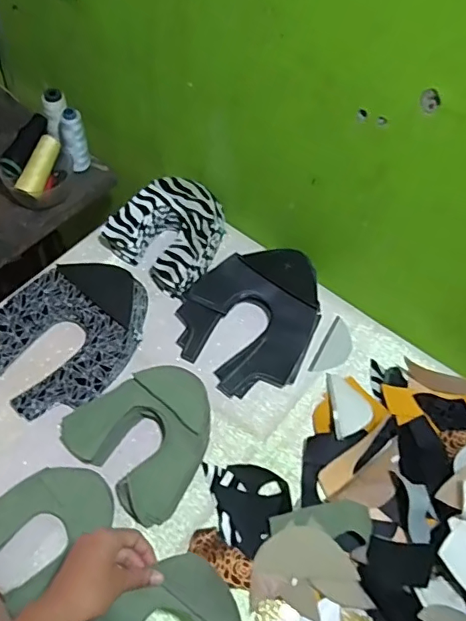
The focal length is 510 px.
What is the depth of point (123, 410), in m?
0.62
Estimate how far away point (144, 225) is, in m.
0.77
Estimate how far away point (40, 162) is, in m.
0.85
